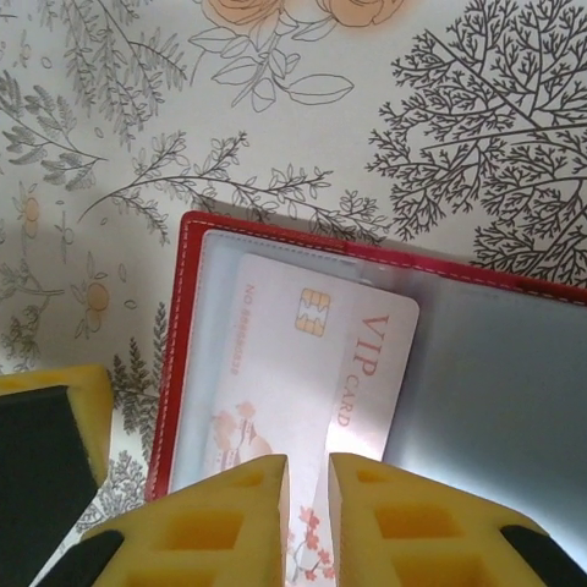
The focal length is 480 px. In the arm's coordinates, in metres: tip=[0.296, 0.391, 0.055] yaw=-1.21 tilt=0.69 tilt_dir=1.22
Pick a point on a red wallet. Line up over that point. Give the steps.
Red wallet: at (546, 400)
Going straight down, the gripper lands at: (380, 429)
Error right in the picture ~ 0.038 m
Error up in the picture ~ 0.011 m
Picture right, in the arm's axes = (cos(yaw), sin(yaw)) = (cos(-1.21), sin(-1.21)) = (0.353, -0.936)
Picture up, in the arm's axes = (-sin(yaw), cos(yaw)) = (0.936, 0.353)
Move = error right * picture right + error up * picture up = 0.038 * (0.353, -0.936) + 0.011 * (0.936, 0.353) = (0.024, -0.032) m
Target = tip + move = (0.296, 0.391) + (0.024, -0.032) = (0.320, 0.359) m
Distance to move = sqrt(0.024**2 + (-0.032)**2) = 0.040 m
Lined up before the move (within 0.02 m)? 0.040 >= 0.02, so no
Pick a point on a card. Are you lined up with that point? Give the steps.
Card: at (317, 347)
Going straight down, the gripper lands at: (380, 429)
Error right in the picture ~ -0.019 m
Error up in the picture ~ 0.020 m
Picture right, in the arm's axes = (cos(yaw), sin(yaw)) = (cos(-1.21), sin(-1.21)) = (0.353, -0.936)
Picture up, in the arm's axes = (-sin(yaw), cos(yaw)) = (0.936, 0.353)
Move = error right * picture right + error up * picture up = -0.019 * (0.353, -0.936) + 0.020 * (0.936, 0.353) = (0.012, 0.025) m
Target = tip + move = (0.296, 0.391) + (0.012, 0.025) = (0.308, 0.416) m
Distance to move = sqrt(0.012**2 + 0.025**2) = 0.028 m
Lined up (within 0.02 m)? 0.028 >= 0.02, so no
